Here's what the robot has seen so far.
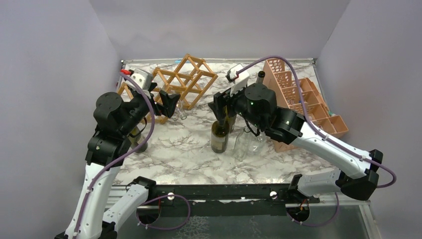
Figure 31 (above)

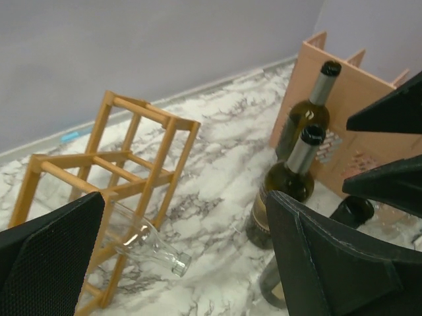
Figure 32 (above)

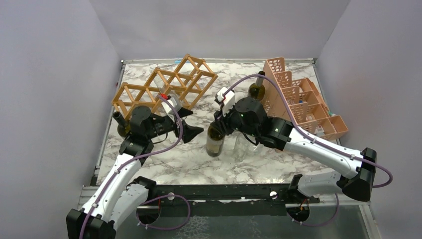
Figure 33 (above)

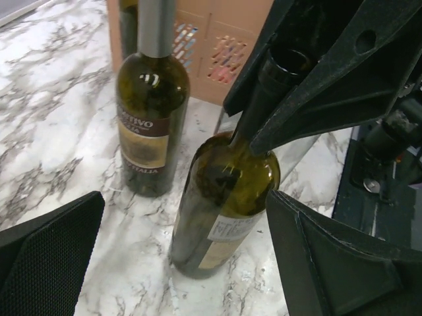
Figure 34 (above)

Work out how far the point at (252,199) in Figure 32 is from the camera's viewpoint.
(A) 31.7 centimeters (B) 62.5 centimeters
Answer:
B
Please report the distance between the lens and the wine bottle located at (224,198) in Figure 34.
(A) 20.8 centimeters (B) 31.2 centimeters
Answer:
A
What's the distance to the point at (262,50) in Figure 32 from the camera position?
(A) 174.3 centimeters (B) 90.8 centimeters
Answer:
B
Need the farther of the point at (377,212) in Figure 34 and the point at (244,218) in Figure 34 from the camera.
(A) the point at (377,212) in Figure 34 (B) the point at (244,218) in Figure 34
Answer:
A
